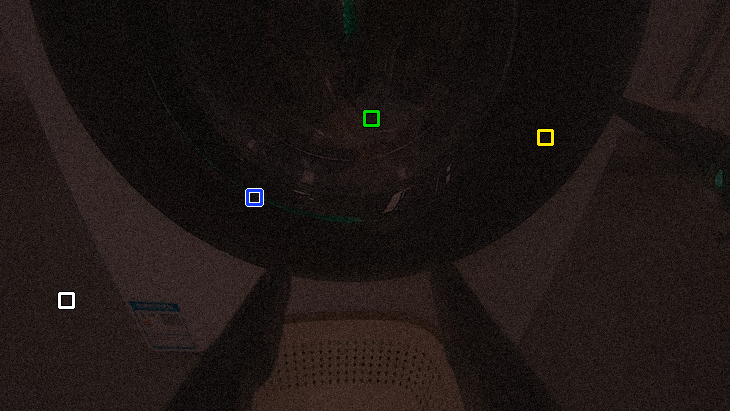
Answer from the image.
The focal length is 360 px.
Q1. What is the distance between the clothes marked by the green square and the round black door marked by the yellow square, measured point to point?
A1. approximately 18.2 centimeters

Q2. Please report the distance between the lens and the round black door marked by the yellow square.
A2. approximately 30.8 centimeters

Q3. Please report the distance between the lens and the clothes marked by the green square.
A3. approximately 40.1 centimeters

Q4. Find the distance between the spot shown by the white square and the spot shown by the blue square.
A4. approximately 52.5 centimeters

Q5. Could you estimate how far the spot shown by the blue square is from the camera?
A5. approximately 35.7 centimeters

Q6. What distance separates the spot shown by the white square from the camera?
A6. approximately 61.7 centimeters

